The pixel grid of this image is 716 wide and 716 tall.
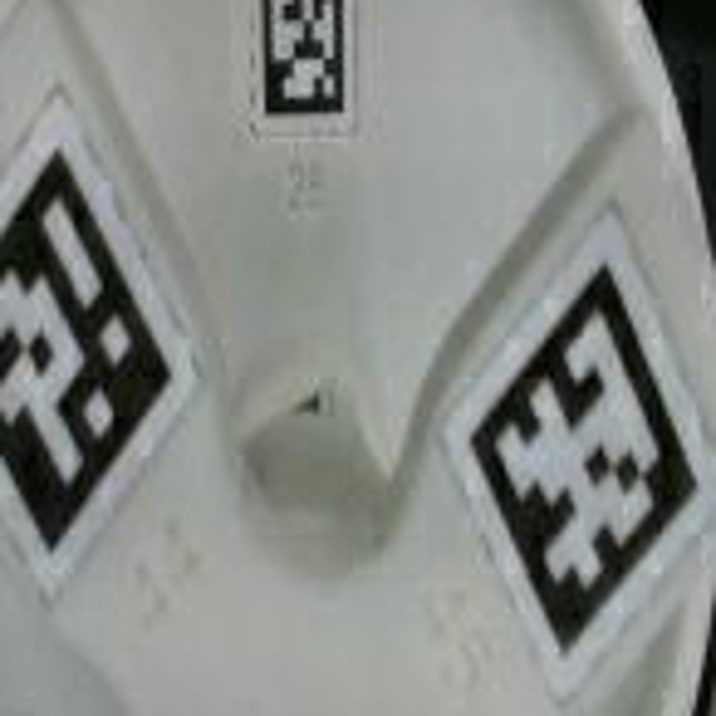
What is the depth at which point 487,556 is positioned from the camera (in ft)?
0.300

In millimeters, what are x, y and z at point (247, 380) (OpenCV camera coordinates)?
(-28, 3, 192)

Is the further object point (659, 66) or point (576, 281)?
point (659, 66)

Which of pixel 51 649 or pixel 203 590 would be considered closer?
pixel 203 590

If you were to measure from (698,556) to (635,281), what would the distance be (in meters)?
0.020

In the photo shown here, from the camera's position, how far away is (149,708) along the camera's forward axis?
9.1 centimetres

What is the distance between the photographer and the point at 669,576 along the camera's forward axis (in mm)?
93

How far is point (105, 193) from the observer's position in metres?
0.087

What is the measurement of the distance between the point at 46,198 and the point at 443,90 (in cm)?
11.9

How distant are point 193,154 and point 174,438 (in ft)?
0.345

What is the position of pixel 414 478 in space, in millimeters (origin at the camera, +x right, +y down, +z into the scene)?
(7, 8, 91)

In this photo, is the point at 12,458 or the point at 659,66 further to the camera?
the point at 659,66

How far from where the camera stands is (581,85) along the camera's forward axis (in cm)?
18.9

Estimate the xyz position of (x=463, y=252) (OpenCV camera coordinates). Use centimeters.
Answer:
(2.6, -1.5, 19.3)

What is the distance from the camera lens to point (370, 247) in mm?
192

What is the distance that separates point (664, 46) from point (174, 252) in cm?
14.7

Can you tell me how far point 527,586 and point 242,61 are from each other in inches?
4.67

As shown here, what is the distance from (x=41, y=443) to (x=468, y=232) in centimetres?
12.4

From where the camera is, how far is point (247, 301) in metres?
0.191

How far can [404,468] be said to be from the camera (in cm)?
9.6

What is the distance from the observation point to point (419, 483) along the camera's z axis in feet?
0.297
